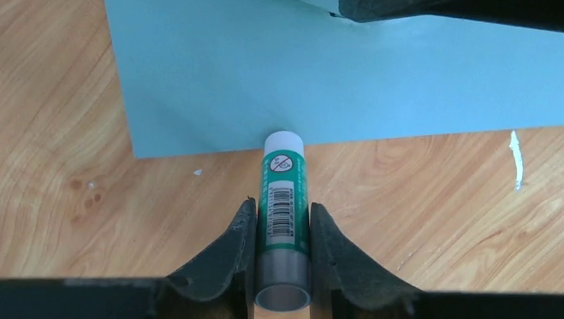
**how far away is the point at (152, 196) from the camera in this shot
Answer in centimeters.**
It's about 18.2 centimeters away.

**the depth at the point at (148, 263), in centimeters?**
I'd estimate 19.3 centimeters.

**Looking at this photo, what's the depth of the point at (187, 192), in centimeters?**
About 18.2 centimeters.

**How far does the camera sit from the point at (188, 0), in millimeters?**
Roughly 154 millimeters from the viewpoint.

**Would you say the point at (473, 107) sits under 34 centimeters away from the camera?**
Yes.

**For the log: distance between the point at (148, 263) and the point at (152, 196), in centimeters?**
Roughly 3.9 centimeters.

